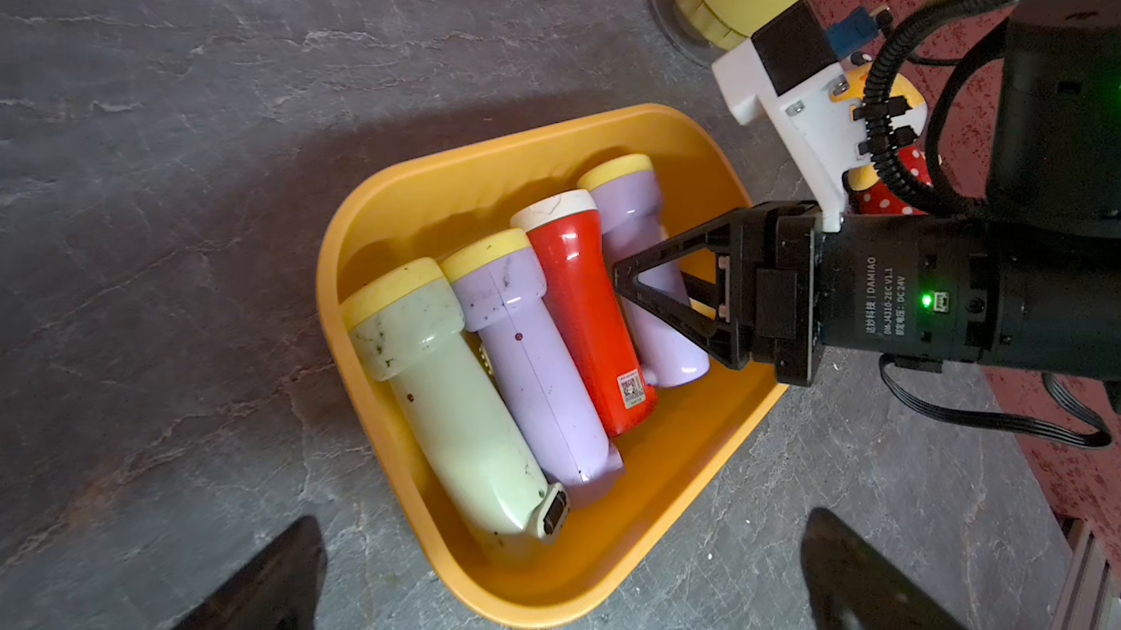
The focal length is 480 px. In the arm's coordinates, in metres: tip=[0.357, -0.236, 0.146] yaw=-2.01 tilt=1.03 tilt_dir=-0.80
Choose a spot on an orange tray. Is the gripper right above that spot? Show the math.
Orange tray: at (437, 200)
Going straight down, the gripper lands at: (399, 528)
Gap right in the image ≈ -0.013 m (measured in the arm's xy plane; from this camera angle, the point appears right of the landing spot)
Gap up in the image ≈ 0.122 m
Image right, in the arm's axes = (cos(yaw), sin(yaw)) = (cos(-2.01), sin(-2.01)) = (-0.425, -0.905)
Image up, in the arm's axes = (-sin(yaw), cos(yaw)) = (0.905, -0.425)
Move = gap right × image right + gap up × image up = -0.013 × (-0.425, -0.905) + 0.122 × (0.905, -0.425) = (0.116, -0.040) m
Target = tip + move = (0.357, -0.236) + (0.116, -0.040) = (0.473, -0.276) m
Distance to move = √(0.116² + (-0.040)²) = 0.123 m
Lined up (within 0.02 m)? 0.123 ≥ 0.02, so no
